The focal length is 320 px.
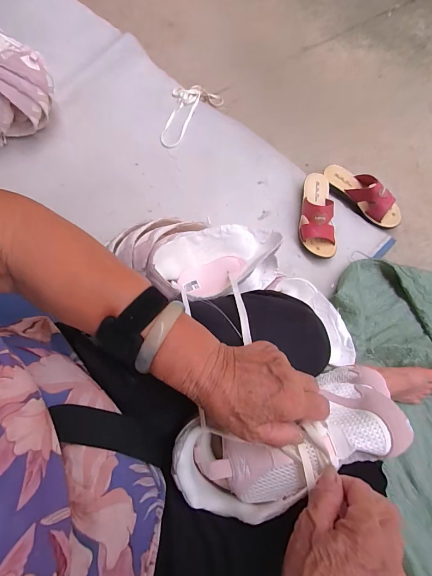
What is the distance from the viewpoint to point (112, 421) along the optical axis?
28.1 centimetres

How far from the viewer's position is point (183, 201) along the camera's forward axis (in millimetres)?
866

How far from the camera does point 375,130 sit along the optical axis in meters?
0.899

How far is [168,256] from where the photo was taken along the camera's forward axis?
492mm

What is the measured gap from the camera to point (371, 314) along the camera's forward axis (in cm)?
75.3

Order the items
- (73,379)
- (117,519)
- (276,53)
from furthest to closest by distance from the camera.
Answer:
(276,53) > (73,379) > (117,519)

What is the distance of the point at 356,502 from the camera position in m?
0.246

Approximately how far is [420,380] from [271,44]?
42.56 inches

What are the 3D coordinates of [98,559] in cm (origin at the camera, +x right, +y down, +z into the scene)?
(-8.3, 19.2, 22.7)

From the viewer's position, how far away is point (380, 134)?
89.4 centimetres

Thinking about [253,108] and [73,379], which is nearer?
[73,379]

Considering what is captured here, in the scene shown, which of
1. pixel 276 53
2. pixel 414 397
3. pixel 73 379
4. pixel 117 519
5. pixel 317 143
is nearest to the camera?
pixel 117 519

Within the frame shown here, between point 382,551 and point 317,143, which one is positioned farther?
point 317,143

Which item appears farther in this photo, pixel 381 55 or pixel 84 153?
pixel 381 55

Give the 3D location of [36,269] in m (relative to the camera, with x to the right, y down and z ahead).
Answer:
(-0.131, -0.014, 0.234)

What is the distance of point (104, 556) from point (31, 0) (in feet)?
5.115

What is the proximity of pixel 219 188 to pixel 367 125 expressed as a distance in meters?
0.461

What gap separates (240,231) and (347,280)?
34.8 cm

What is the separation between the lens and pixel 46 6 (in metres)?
1.106

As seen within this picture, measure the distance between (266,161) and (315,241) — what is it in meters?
0.278

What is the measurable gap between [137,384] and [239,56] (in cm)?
109.7

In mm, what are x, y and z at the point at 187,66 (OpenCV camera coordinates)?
(-88, -684, 994)

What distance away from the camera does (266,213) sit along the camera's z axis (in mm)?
838
